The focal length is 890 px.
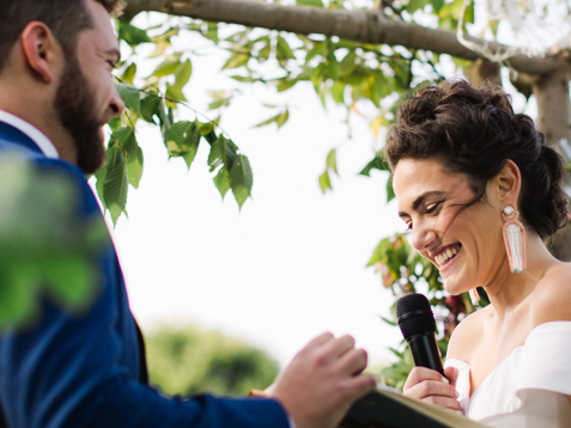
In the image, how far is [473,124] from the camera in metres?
2.32

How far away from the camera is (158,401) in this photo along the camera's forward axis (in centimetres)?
120

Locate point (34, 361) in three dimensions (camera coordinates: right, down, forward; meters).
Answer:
(-0.31, 0.18, 1.14)

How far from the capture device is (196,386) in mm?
44738

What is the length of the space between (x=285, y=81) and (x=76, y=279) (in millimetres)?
3857

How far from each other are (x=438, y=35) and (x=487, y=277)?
1.87m

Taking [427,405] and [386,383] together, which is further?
[386,383]

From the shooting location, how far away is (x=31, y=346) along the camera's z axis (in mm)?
1146

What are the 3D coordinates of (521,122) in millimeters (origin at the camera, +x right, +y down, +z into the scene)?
(652, -253, 2436)

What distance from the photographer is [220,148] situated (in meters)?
2.87

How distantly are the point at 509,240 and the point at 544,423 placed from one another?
495 millimetres

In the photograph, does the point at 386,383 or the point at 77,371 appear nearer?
the point at 77,371

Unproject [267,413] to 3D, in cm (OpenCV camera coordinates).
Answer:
(-2, 29, 129)

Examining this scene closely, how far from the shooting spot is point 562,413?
202 centimetres

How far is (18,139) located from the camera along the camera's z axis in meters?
1.46

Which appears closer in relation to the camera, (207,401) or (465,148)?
(207,401)

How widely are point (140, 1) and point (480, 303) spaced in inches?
66.8

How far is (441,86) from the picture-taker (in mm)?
2479

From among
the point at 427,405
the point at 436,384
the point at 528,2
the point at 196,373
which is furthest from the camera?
the point at 196,373

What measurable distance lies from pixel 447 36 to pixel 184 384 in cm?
4223

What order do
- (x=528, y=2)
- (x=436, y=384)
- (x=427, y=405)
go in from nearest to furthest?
(x=427, y=405), (x=436, y=384), (x=528, y=2)

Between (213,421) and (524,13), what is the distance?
9.84ft

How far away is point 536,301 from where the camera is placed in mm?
2118
